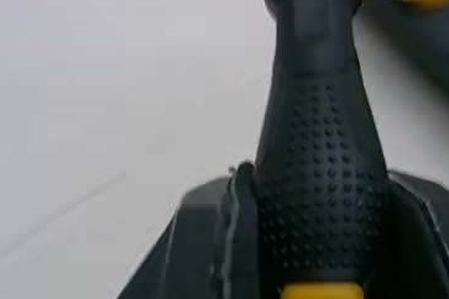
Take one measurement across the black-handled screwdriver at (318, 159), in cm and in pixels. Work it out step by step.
Real size ≈ 2.2 cm
Edge pixels: (255, 163), (382, 155)
Apparent size = √((382 − 255)² + (163 − 155)²) = 127 px
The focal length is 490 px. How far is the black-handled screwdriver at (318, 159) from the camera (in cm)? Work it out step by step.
Distance from the camera = focal length × real size / apparent size = 490 × 2.2 / 127 = 8.5 cm
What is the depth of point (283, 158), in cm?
8.4
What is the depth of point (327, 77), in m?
0.090
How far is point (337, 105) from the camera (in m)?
0.087
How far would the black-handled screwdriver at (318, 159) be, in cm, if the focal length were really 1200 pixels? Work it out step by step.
Distance from the camera = focal length × real size / apparent size = 1200 × 2.2 / 127 = 20.8 cm
